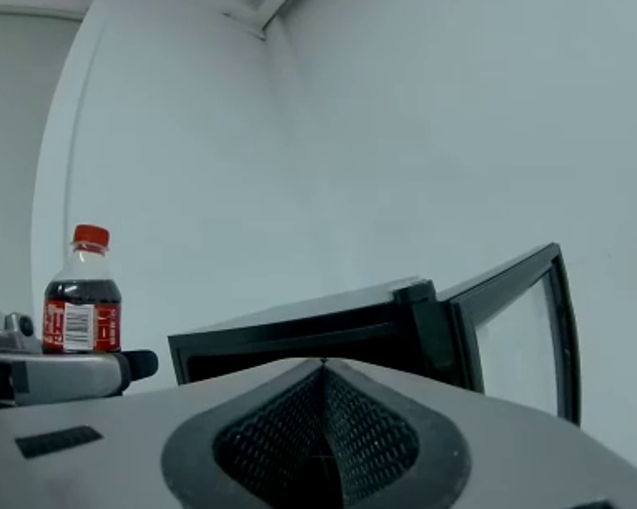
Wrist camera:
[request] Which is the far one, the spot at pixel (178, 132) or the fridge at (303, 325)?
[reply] The spot at pixel (178, 132).
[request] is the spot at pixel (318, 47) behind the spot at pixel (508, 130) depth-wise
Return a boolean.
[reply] True
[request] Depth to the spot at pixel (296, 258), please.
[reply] 1069 millimeters.
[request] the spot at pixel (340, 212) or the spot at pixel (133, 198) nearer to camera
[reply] The spot at pixel (133, 198).
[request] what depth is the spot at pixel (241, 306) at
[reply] 851 millimeters.
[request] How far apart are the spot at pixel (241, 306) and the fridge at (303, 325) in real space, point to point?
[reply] 629 millimeters.
